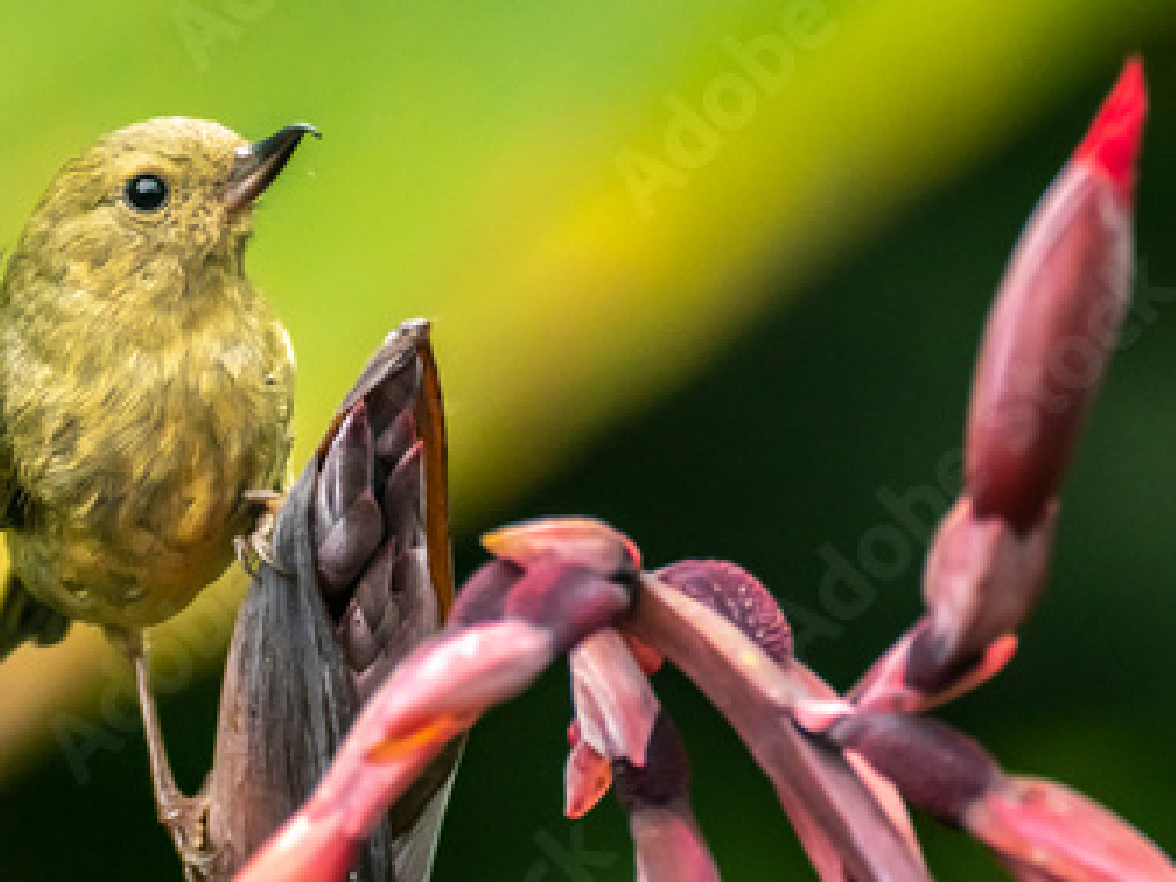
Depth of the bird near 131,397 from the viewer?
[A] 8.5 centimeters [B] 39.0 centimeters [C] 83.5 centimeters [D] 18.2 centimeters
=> [B] 39.0 centimeters
